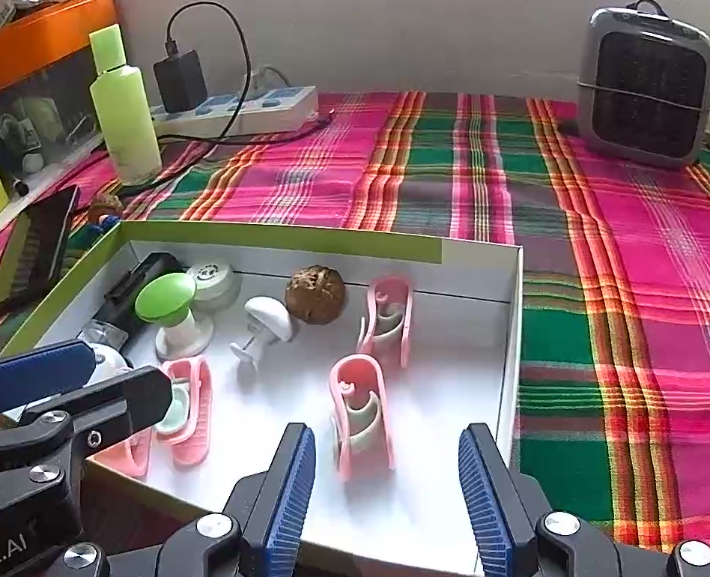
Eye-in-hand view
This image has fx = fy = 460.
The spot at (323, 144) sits 40.3 cm from the camera.
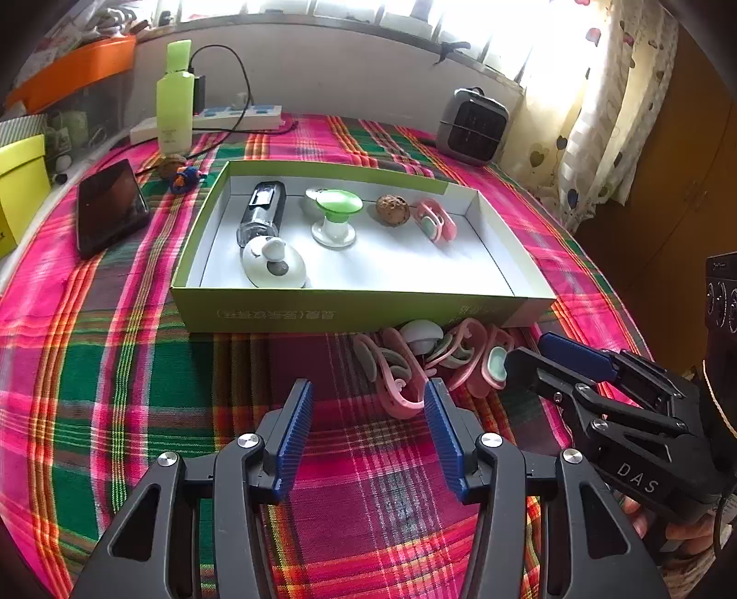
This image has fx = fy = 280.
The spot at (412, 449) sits 12.8 cm from the camera.
